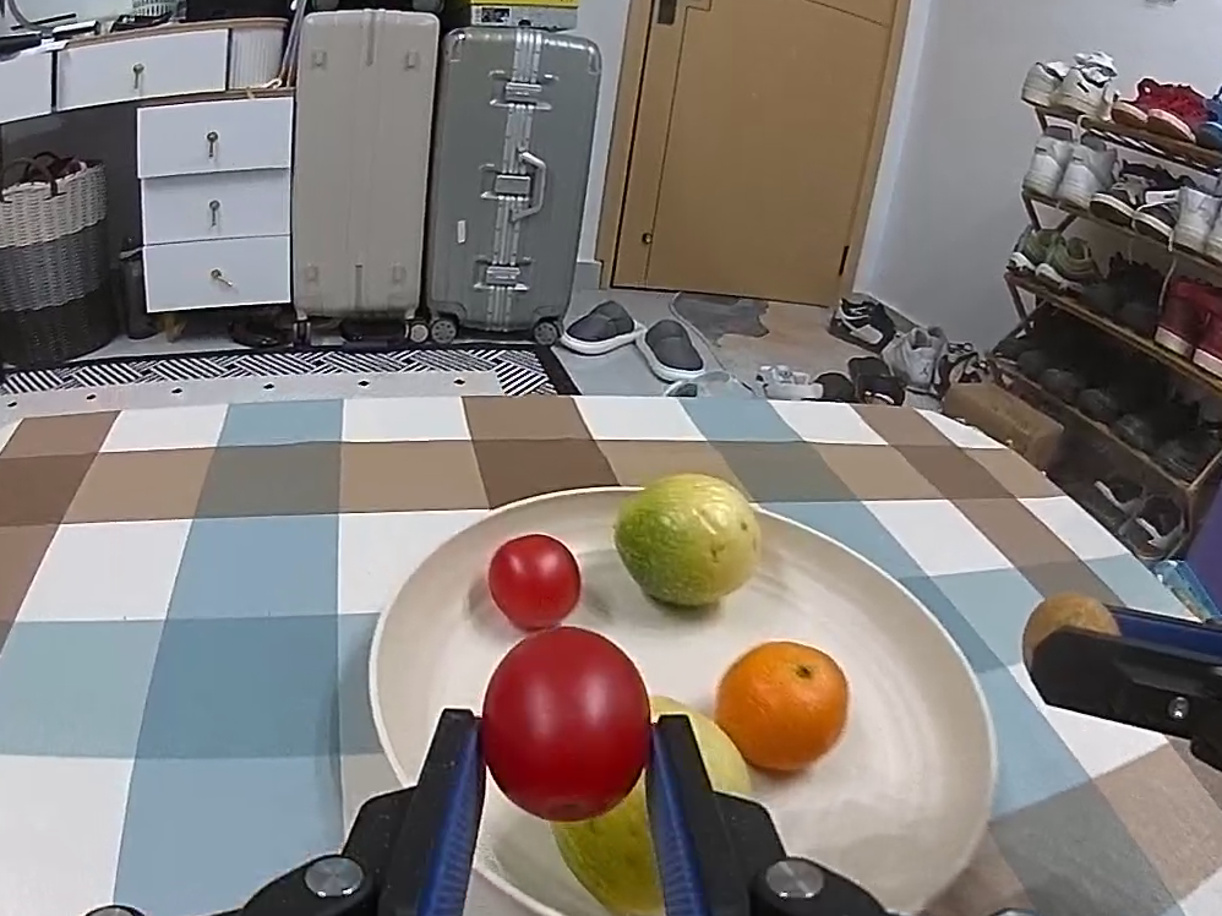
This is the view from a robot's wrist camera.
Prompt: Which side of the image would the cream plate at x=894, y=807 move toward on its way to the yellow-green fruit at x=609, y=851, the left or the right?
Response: Left.

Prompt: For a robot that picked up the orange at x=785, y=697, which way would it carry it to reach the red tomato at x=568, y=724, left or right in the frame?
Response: Left.

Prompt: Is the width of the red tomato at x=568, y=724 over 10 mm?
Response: Yes.

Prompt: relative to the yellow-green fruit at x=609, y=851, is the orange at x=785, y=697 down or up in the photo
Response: Up.

